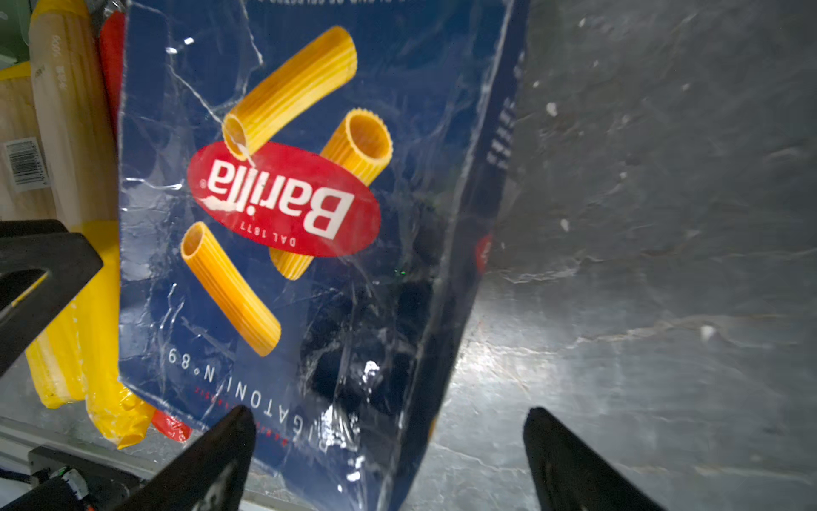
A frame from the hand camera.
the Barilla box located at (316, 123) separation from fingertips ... 0.095 m.
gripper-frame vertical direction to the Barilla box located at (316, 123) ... Up.
